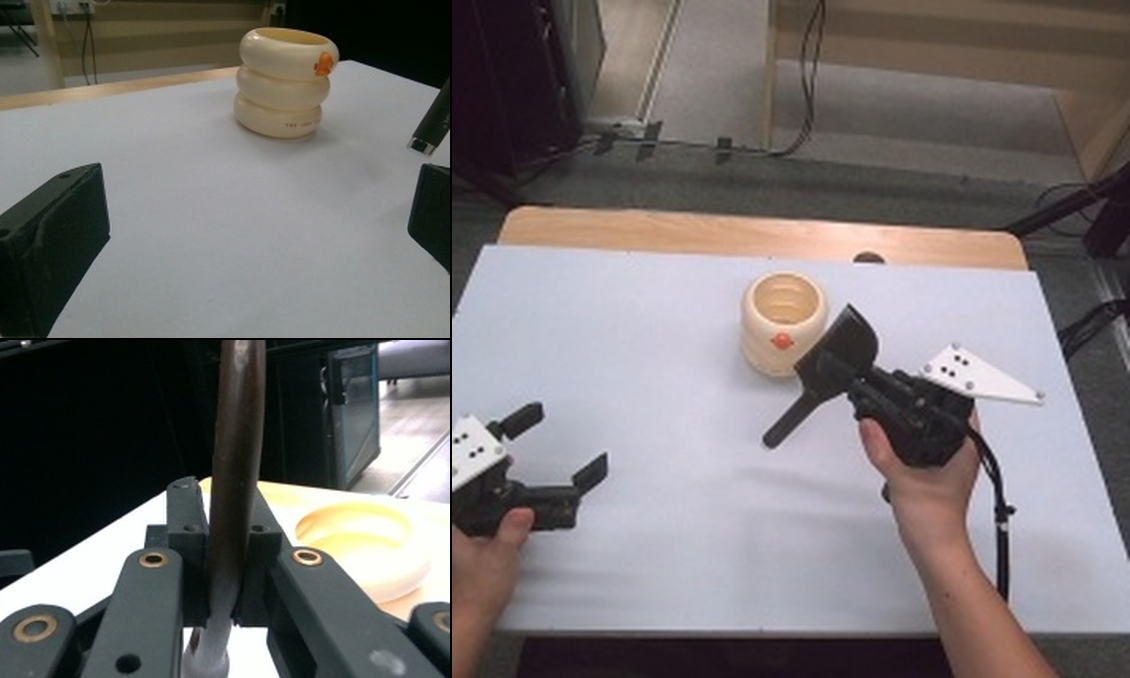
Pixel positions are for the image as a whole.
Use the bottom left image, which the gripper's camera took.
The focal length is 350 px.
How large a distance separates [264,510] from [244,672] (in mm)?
231

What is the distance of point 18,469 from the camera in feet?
3.467

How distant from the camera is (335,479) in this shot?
1.696 m

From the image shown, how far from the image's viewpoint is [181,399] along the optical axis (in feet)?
4.773

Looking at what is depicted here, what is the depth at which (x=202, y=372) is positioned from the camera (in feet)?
4.632

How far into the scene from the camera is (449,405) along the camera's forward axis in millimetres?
2779

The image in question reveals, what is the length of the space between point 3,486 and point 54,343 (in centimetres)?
47.7

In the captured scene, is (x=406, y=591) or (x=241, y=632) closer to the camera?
(x=406, y=591)

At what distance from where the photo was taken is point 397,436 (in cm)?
250.0

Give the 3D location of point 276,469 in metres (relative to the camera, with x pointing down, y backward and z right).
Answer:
(-0.169, -1.511, 0.214)

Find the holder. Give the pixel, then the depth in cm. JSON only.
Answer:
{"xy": [363, 538], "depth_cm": 28.8}

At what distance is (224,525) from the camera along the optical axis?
0.244ft

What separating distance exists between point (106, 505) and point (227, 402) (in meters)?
1.321

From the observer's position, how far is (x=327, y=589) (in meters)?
0.068

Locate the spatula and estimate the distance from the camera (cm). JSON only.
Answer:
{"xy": [238, 458], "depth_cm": 6.9}

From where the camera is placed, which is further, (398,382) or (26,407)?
(398,382)

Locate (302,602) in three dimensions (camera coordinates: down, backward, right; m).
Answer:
(0.017, -0.065, 0.014)

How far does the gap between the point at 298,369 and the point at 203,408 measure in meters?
0.409

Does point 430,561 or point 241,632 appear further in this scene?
point 241,632
